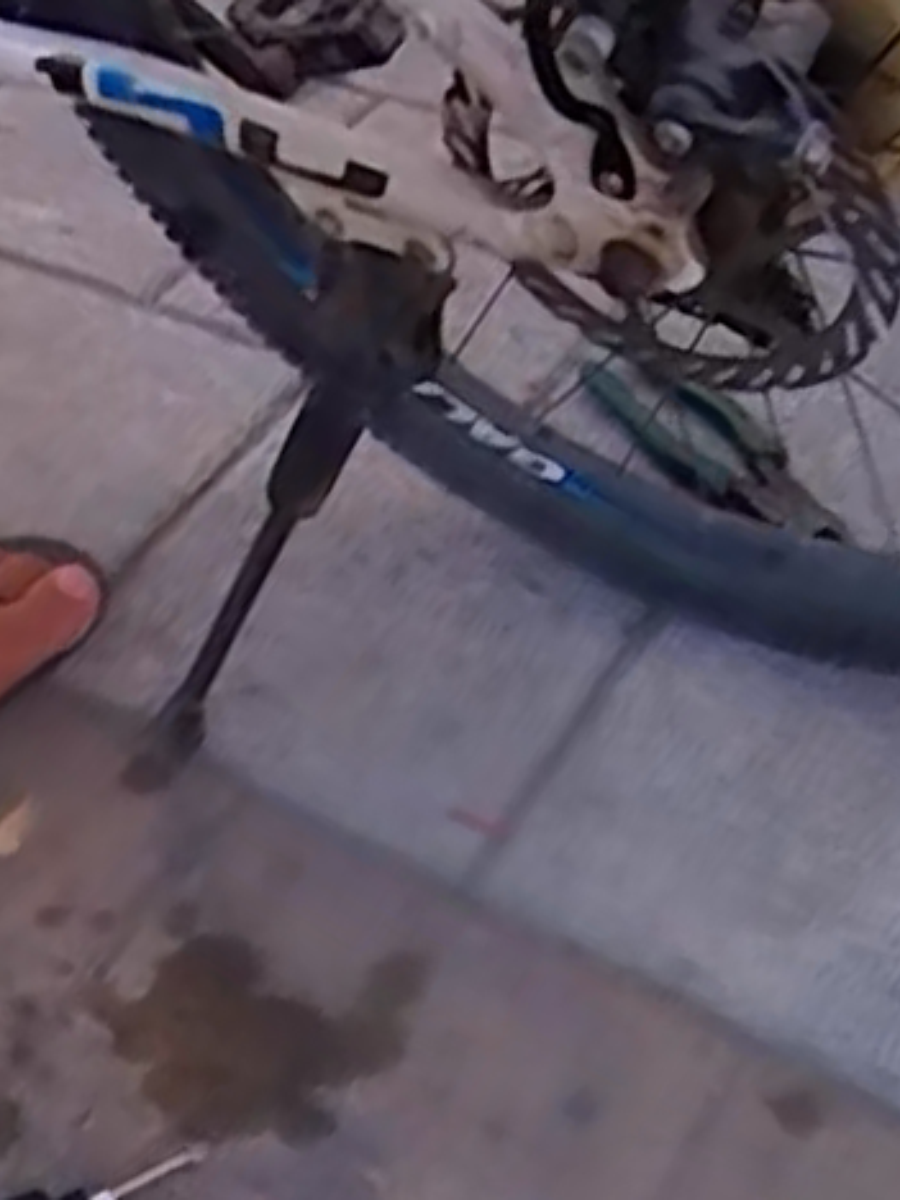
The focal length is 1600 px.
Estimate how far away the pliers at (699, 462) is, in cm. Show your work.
Opposite edges: (606, 357), (824, 540)
True size across the view ≈ 15.3 cm
Size in pixels = √((824 - 606)² + (540 - 357)²) = 285 px
Distance from the camera = focal length · true size / size in pixels = 1600 · 15.3 / 285 = 85.9 cm
